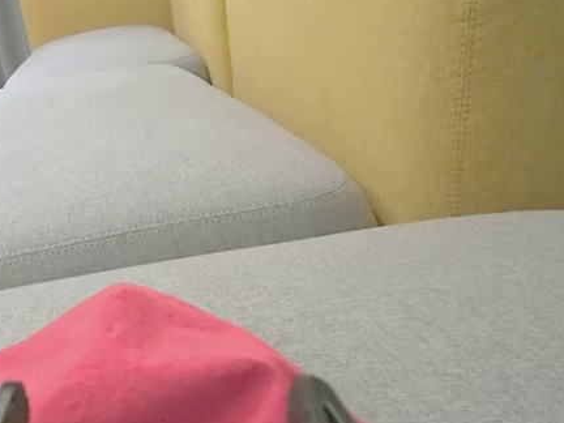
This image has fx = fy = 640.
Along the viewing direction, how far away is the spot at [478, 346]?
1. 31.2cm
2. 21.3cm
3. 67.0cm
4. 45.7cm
1. 31.2cm

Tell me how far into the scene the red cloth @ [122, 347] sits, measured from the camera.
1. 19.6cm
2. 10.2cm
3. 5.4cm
1. 19.6cm

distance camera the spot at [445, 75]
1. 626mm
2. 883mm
1. 626mm

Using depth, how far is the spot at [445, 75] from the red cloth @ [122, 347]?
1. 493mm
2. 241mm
1. 493mm

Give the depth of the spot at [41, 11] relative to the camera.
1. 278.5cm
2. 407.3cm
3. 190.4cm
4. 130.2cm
1. 278.5cm

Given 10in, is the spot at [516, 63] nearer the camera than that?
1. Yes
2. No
2. No

